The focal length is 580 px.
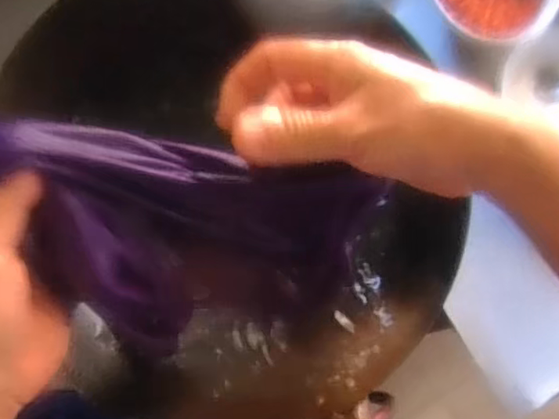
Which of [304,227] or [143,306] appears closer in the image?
[143,306]

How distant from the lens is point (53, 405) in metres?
0.581

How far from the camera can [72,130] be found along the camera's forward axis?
32.9 cm

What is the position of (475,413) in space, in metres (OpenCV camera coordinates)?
(0.510, 0.529, 1.428)

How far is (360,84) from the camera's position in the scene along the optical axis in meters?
0.302

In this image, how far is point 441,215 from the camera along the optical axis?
481 mm

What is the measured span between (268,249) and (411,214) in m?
0.127

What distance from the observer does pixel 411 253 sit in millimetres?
490

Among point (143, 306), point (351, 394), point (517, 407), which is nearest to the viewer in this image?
point (143, 306)

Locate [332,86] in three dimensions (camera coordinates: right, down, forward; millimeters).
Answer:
(29, -63, 314)

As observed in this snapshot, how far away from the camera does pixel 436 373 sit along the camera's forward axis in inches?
57.93

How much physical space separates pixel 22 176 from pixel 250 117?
0.117 meters

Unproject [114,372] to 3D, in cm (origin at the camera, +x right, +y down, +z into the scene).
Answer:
(-12.6, 12.7, 44.9)

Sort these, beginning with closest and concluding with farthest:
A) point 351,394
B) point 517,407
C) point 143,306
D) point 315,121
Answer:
point 315,121
point 143,306
point 351,394
point 517,407

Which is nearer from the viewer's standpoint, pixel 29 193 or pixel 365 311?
pixel 29 193

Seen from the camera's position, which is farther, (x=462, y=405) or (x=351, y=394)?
(x=462, y=405)

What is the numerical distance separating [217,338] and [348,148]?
24.6 centimetres

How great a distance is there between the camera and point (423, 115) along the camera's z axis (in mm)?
284

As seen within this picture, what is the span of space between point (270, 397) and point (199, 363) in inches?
2.52

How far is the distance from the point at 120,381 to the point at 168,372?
1.51 inches

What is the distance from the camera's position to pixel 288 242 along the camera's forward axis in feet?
1.635

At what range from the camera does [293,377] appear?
18.47 inches

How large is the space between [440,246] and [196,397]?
233 millimetres
